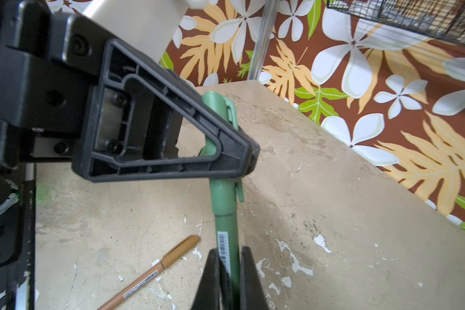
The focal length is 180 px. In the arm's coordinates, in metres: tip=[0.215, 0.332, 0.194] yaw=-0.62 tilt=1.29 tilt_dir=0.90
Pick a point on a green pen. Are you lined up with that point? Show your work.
Green pen: pixel (225, 220)
Spot straight below the gripper: (224, 260)
Gap right in the picture ≈ -0.004 m
Gap up in the picture ≈ 0.008 m
Picture right, in the arm's axes = (cos(yaw), sin(yaw)) = (cos(-0.62), sin(-0.62)) = (0.814, -0.581)
Picture up, in the arm's axes = (-sin(yaw), cos(yaw)) = (0.581, 0.814)
Move = gap right × picture right + gap up × picture up = -0.004 × (0.814, -0.581) + 0.008 × (0.581, 0.814) = (0.001, 0.009) m
Target = tip + move = (0.215, 0.332) + (0.001, 0.009) = (0.216, 0.341) m
Length of the move = √(0.001² + 0.009²) = 0.009 m
Lined up (within 0.02 m)? 0.009 < 0.02, so yes
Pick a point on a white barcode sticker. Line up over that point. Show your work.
White barcode sticker: pixel (222, 242)
Spot straight below the gripper: (224, 260)
Gap right in the picture ≈ -0.004 m
Gap up in the picture ≈ 0.002 m
Picture right, in the arm's axes = (cos(yaw), sin(yaw)) = (cos(-0.62), sin(-0.62)) = (0.814, -0.581)
Picture up, in the arm's axes = (-sin(yaw), cos(yaw)) = (0.581, 0.814)
Move = gap right × picture right + gap up × picture up = -0.004 × (0.814, -0.581) + 0.002 × (0.581, 0.814) = (-0.002, 0.004) m
Target = tip + move = (0.215, 0.332) + (-0.002, 0.004) = (0.213, 0.336) m
Length of the move = √((-0.002)² + 0.004²) = 0.004 m
Lined up already (within 0.02 m)? 0.004 < 0.02, so yes
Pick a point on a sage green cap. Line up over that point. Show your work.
Sage green cap: pixel (214, 110)
Spot straight below the gripper: (224, 260)
Gap right in the picture ≈ -0.014 m
Gap up in the picture ≈ 0.045 m
Picture right, in the arm's axes = (cos(yaw), sin(yaw)) = (cos(-0.62), sin(-0.62)) = (0.814, -0.581)
Picture up, in the arm's axes = (-sin(yaw), cos(yaw)) = (0.581, 0.814)
Move = gap right × picture right + gap up × picture up = -0.014 × (0.814, -0.581) + 0.045 × (0.581, 0.814) = (0.015, 0.045) m
Target = tip + move = (0.215, 0.332) + (0.015, 0.045) = (0.230, 0.377) m
Length of the move = √(0.015² + 0.045²) = 0.047 m
Lined up already (within 0.02 m)? 0.047 ≥ 0.02, so no
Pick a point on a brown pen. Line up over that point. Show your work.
Brown pen: pixel (148, 275)
Spot straight below the gripper: (224, 260)
Gap right in the picture ≈ -0.069 m
Gap up in the picture ≈ 0.038 m, after correcting for the viewing angle (in raw pixels, the point is below the landing spot)
Picture right, in the arm's axes = (cos(yaw), sin(yaw)) = (cos(-0.62), sin(-0.62)) = (0.814, -0.581)
Picture up, in the arm's axes = (-sin(yaw), cos(yaw)) = (0.581, 0.814)
Move = gap right × picture right + gap up × picture up = -0.069 × (0.814, -0.581) + 0.038 × (0.581, 0.814) = (-0.034, 0.071) m
Target = tip + move = (0.215, 0.332) + (-0.034, 0.071) = (0.181, 0.403) m
Length of the move = √((-0.034)² + 0.071²) = 0.079 m
Lined up already (within 0.02 m)? 0.079 ≥ 0.02, so no
